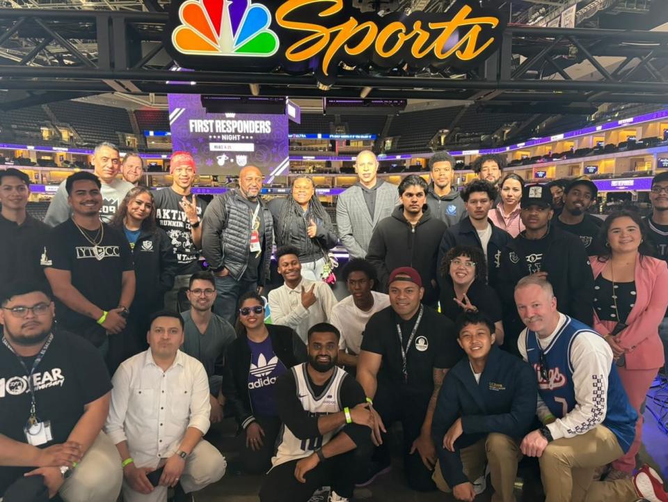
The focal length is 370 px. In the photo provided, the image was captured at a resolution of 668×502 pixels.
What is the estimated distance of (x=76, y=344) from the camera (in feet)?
6.67

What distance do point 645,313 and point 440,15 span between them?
2667 mm

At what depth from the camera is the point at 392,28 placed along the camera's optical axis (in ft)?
9.79

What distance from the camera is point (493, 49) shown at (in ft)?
10.4

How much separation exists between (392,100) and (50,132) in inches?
744

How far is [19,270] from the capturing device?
2480 millimetres

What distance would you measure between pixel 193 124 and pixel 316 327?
3989 millimetres

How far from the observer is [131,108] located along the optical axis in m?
18.9

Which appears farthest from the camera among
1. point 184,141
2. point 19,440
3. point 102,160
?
point 184,141

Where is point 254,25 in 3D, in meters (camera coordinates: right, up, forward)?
(-0.63, 1.78, 2.95)

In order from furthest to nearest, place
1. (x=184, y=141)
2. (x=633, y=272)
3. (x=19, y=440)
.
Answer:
(x=184, y=141) > (x=633, y=272) > (x=19, y=440)

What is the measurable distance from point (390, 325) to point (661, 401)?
265 cm

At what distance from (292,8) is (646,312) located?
3.31 m

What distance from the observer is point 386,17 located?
3.02 m

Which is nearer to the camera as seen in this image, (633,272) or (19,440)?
(19,440)

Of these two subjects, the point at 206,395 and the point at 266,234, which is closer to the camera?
the point at 206,395

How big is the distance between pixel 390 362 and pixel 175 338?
1364 mm

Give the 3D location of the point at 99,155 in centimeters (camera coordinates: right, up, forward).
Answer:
(-189, 77, 302)

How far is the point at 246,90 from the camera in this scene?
3.52m

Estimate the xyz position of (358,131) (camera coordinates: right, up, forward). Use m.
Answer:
(1.25, 6.08, 18.98)

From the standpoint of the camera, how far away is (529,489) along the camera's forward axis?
92.5 inches

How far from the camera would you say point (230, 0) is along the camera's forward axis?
114 inches

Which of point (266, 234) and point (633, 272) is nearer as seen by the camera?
point (633, 272)
